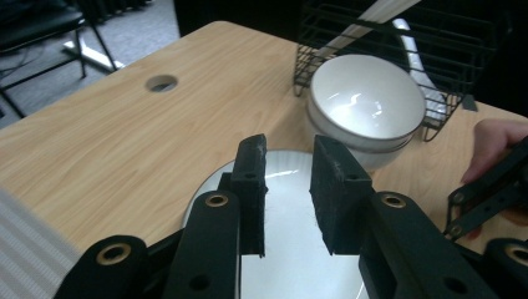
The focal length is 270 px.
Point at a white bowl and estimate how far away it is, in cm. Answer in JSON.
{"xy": [366, 99], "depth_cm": 29.6}
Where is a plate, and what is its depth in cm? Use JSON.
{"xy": [293, 248], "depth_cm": 23.8}
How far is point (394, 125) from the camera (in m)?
0.26
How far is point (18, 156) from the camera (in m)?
0.31
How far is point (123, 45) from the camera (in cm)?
176.3
